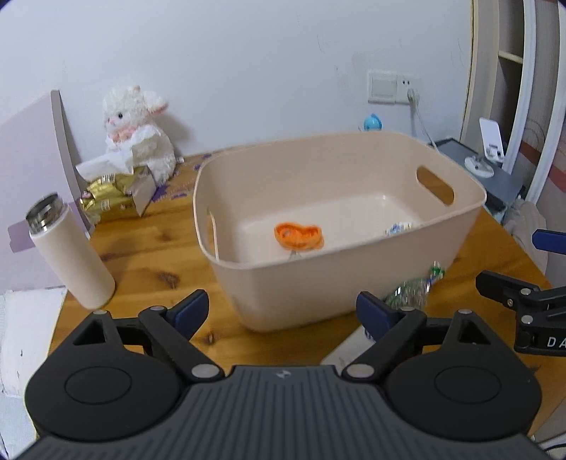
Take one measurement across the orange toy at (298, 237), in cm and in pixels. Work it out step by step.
Physical size ~ 6.3 cm
Endpoints: (275, 237), (323, 237)
Size in the image = 323 - 275 = 48 px
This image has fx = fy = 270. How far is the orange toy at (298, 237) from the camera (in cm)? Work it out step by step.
Depth = focal length * physical size / size in the image = 270 * 6.3 / 48 = 35.4 cm
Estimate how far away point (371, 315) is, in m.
0.118
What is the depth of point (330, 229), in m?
0.372
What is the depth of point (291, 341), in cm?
25.1
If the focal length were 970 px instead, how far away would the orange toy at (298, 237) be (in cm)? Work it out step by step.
Depth = focal length * physical size / size in the image = 970 * 6.3 / 48 = 127.3 cm
